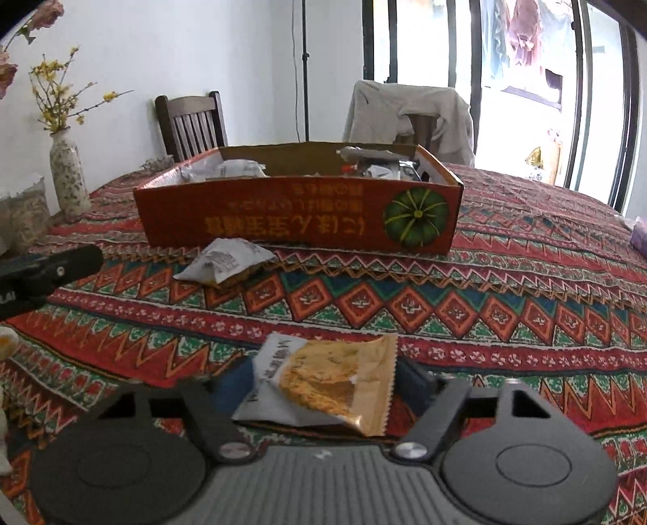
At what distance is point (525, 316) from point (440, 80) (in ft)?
6.80

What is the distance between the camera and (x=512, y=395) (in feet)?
0.24

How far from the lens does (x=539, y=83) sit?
7.101 feet

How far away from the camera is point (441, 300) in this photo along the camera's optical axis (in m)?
0.21

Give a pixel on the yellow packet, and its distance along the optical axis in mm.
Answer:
(324, 384), 117 mm

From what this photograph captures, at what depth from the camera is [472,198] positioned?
419 mm

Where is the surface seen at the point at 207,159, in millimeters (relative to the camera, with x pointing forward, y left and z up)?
(403, 180, 201)

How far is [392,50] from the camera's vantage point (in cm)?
143.6

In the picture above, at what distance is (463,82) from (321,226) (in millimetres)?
2053

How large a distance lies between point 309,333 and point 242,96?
1573 mm

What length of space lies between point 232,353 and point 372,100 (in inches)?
46.90

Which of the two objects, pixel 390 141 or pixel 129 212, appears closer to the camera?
pixel 129 212

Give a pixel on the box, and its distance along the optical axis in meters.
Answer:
(299, 217), 0.262 meters

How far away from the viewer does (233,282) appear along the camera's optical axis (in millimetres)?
230

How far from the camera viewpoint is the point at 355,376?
11.7 cm

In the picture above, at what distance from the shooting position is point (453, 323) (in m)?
0.19

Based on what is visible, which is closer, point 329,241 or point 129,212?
point 329,241

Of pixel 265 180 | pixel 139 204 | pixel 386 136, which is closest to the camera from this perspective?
pixel 265 180

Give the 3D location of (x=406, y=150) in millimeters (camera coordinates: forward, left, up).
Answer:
(408, -123, 214)
